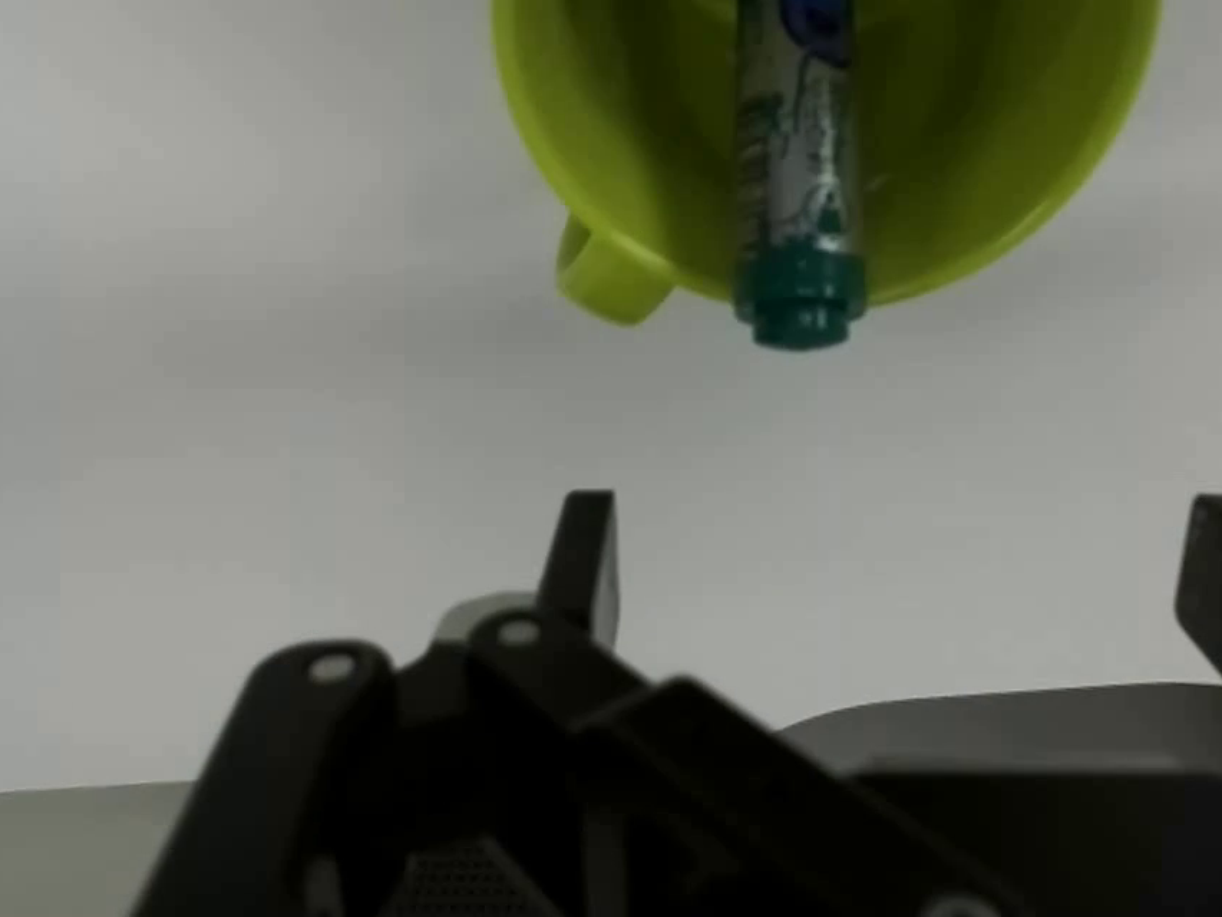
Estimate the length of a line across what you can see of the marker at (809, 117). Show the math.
Physical span ≈ 1.8 cm
Endpoints: (737, 117), (854, 117)
Apparent span = 854 − 737 = 117 px
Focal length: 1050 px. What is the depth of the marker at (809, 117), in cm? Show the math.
Depth = focal length × physical span / apparent span = 1050 × 1.8 / 117 = 16.2 cm
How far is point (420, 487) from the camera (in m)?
0.356
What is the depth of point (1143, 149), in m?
0.254
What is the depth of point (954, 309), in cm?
29.2
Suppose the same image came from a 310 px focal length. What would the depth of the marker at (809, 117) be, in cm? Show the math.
Depth = focal length × physical span / apparent span = 310 × 1.8 / 117 = 4.8 cm
